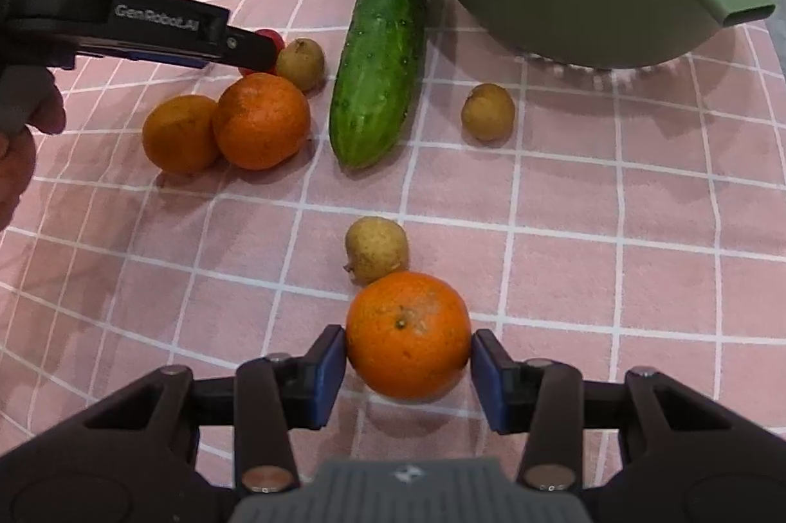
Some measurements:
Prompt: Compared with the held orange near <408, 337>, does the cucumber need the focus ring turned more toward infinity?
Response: yes

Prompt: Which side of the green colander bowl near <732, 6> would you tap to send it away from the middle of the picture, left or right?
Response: left

